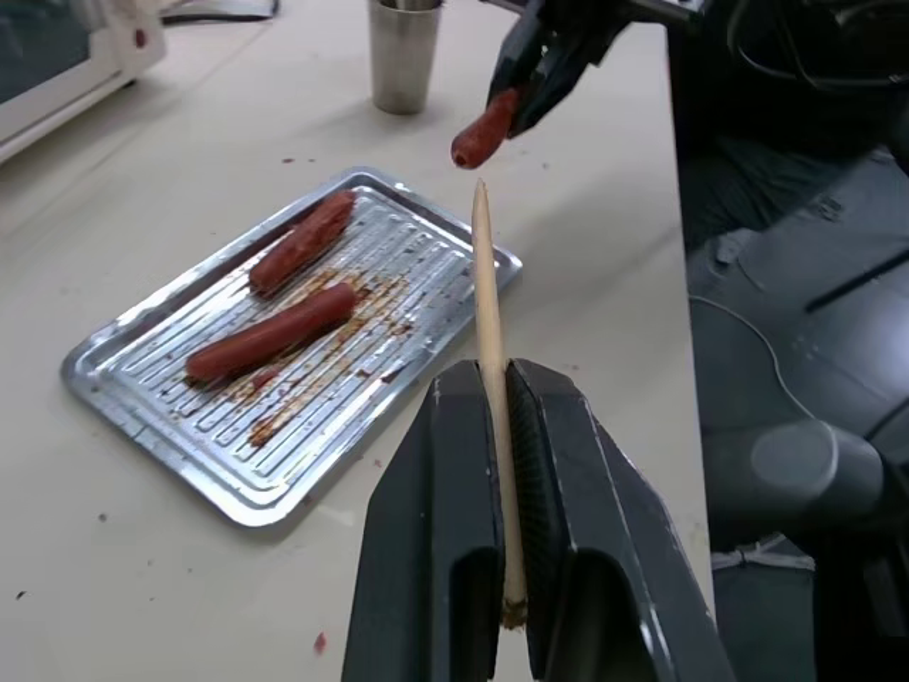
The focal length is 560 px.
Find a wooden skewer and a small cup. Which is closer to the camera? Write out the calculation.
Wooden skewer: pixel (490, 347), depth ~ 10.6 cm
Small cup: pixel (402, 24), depth ~ 41.2 cm
Comparison: 10.6 < 41.2
Answer: wooden skewer
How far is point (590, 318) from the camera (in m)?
0.327
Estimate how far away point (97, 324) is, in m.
0.287
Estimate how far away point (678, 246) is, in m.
0.389
